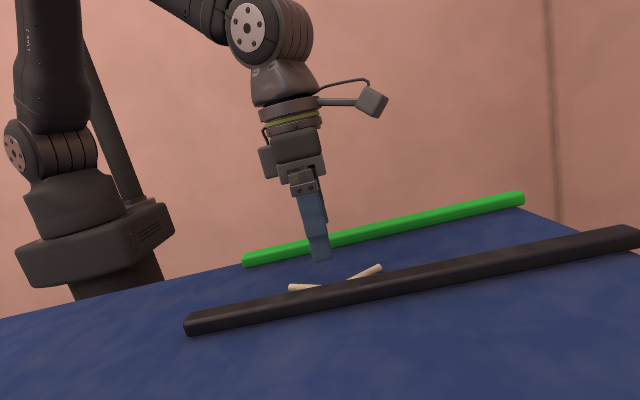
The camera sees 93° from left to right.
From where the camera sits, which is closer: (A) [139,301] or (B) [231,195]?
(A) [139,301]

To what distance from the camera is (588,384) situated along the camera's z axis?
0.636 feet

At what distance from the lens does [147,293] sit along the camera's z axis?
19.89 inches

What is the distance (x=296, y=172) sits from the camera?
284mm

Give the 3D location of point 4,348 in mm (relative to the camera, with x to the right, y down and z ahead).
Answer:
(-453, 213, 436)

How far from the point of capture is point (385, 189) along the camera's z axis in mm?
1736

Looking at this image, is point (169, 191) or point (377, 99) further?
point (169, 191)

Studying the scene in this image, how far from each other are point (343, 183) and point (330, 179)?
78 mm

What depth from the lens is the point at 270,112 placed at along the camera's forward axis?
0.308 m

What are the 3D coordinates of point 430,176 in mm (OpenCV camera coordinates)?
(627, -133, 1722)

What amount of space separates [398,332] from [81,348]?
1.297 feet

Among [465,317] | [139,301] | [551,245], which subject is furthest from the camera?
[139,301]

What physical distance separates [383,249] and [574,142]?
168.5 centimetres

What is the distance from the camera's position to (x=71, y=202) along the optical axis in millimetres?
574

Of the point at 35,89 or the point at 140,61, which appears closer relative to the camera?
the point at 35,89

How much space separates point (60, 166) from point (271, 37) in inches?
21.57

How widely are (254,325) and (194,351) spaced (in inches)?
2.59

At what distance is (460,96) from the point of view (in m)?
1.625

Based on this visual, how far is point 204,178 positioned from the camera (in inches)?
67.10

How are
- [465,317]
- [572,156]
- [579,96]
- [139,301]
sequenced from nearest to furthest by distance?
[465,317] → [139,301] → [579,96] → [572,156]

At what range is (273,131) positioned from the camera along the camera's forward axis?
0.318 meters

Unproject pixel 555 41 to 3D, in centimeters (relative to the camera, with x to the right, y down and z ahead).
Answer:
(118.8, -80.0, 153.1)

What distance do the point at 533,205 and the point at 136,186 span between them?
1.986m
